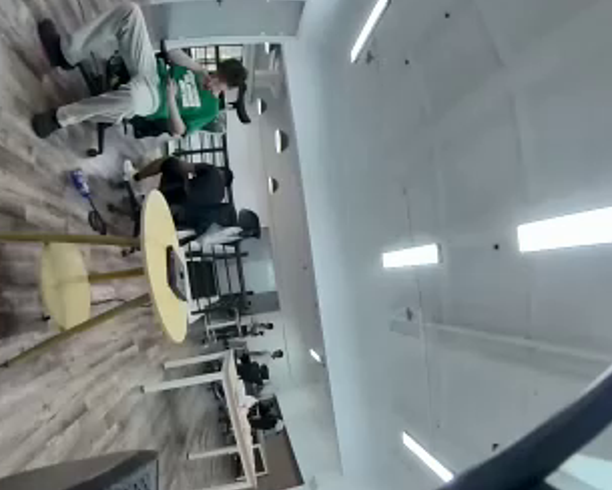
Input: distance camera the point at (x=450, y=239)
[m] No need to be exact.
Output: 4.1 m
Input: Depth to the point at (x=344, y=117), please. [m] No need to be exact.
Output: 5.9 m
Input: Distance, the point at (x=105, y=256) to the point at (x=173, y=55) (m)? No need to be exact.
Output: 1.6 m
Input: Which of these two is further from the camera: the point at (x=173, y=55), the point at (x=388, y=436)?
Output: the point at (x=388, y=436)
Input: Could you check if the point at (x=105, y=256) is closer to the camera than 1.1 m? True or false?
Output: false
